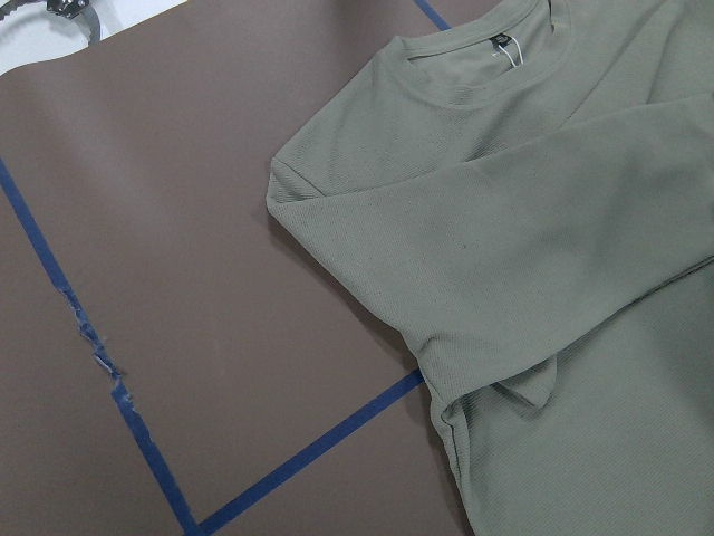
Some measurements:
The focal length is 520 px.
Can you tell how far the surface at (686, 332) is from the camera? 391 mm.
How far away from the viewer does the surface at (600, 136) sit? 441 mm.
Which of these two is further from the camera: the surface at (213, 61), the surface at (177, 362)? The surface at (213, 61).
